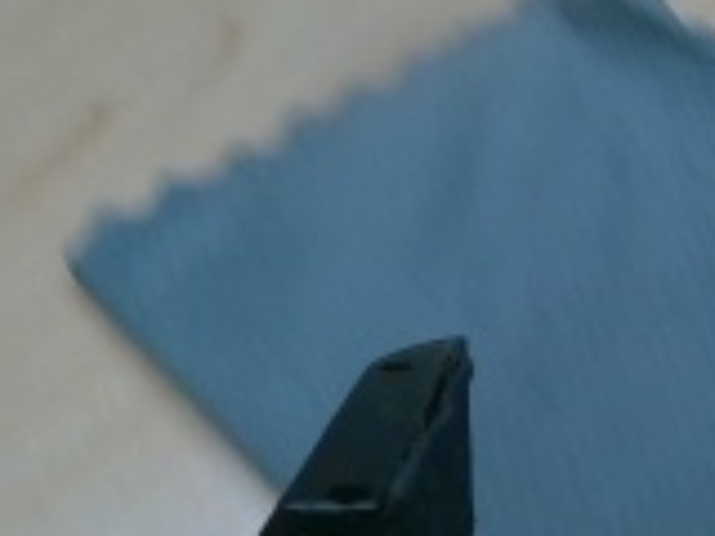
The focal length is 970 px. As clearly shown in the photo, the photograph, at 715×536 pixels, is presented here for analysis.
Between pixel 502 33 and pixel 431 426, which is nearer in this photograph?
pixel 431 426

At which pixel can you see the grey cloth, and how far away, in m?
(712, 381), 0.157 m

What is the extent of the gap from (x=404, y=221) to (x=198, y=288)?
0.04 m

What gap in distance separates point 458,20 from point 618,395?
9.6 cm

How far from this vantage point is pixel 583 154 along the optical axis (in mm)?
190

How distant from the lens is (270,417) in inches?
6.72

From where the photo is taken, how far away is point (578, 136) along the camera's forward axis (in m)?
0.19

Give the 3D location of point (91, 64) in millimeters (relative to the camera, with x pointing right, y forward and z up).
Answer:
(-54, 226, 42)

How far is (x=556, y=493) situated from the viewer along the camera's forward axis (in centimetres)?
15.3

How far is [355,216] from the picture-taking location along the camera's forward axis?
0.19 metres

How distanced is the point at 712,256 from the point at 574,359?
34 mm

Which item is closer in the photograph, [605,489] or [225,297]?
[605,489]

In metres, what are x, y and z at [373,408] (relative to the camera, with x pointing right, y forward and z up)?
(0.002, 0.089, -0.013)

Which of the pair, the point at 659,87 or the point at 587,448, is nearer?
the point at 587,448

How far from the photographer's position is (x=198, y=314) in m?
0.18

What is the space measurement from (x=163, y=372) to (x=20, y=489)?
0.03 m

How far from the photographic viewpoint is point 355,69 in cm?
21.3

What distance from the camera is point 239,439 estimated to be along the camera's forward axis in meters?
0.17
